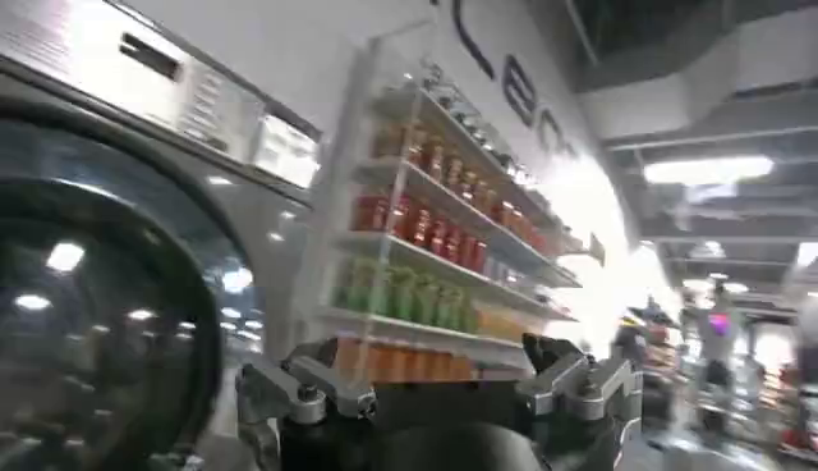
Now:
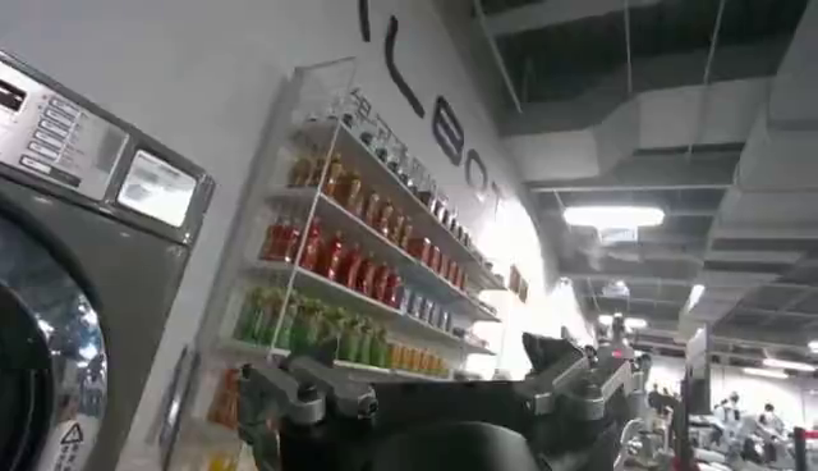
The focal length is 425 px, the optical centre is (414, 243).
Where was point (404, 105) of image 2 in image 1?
[474, 67]
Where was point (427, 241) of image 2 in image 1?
[507, 205]
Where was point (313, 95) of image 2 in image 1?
[389, 64]
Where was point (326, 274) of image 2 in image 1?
[415, 242]
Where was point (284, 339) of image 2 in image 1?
[381, 306]
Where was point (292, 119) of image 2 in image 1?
[370, 90]
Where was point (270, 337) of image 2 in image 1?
[367, 304]
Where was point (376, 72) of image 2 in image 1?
[445, 35]
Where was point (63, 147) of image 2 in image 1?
[212, 115]
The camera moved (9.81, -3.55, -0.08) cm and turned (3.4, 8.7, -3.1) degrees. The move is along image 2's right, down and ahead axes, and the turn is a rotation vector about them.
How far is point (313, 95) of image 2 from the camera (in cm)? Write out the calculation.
In image 1: (389, 64)
Lens distortion: small
Corrected for the turn = (389, 64) rotated by (-3.4, -8.7, 3.1) degrees = (334, 87)
Shift in x = 334 − 313 = 21 px
Pixels from centre = 334 − 414 = -80 px
Depth = (focal length × move right − pixels from centre × move ahead) / shift = (425 × 9.81 − (-80) × (-0.08)) / 21 = (4169.25 − 6.4) / 21 = 4162.85 / 21 = 198.2 cm
